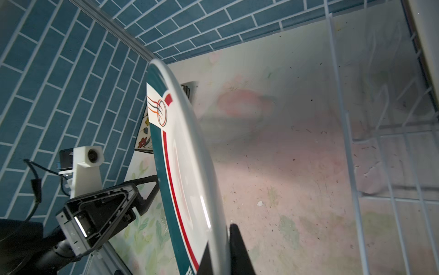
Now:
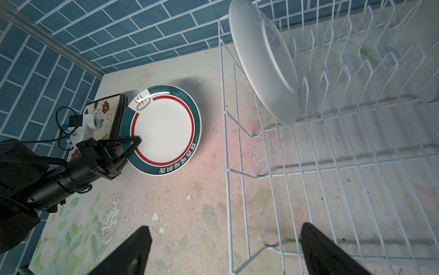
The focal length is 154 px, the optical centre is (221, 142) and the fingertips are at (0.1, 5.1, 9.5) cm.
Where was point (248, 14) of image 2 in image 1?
out of view
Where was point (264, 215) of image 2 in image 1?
[374, 248]
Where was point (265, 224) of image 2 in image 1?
[375, 259]
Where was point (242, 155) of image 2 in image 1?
[336, 164]
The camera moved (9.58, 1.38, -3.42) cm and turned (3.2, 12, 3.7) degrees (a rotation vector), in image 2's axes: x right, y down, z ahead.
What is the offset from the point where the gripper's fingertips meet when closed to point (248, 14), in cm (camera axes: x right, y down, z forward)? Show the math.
Same point in image 1: out of view, so can't triangulate
Depth ≈ 20.7 cm
Right of the camera ≈ 3.6 cm
Down from the camera ≈ -16.0 cm
Offset = (right, down, depth) − fingertips = (3.6, -16.0, 20.7) − (0.1, 5.1, 9.5) = (3.5, -21.1, 11.2) cm
Between the fingers? no
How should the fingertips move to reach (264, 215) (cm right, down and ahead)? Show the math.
Same point in image 1: (374, 248)
Lens distortion: small
With the camera's turn undone = (374, 248) rotated by (-3.2, -12, -3.7) degrees = (330, 234)
Shift in x = 330 − 264 = 66 px
Pixels from centre = 330 − 221 = 109 px
Depth = (focal length × move right − pixels from centre × move ahead) / shift = (154 × 9.58 − 109 × (-3.42)) / 66 = (1475.32 − (-372.78)) / 66 = 1848.1 / 66 = 28.0 cm
Right of the camera ≈ 7.8 cm
Down from the camera ≈ 12.3 cm
Offset = (right, down, depth) − fingertips = (7.8, 12.3, 28.0) − (0.1, 5.1, 9.5) = (7.7, 7.2, 18.5) cm
Between the fingers? no
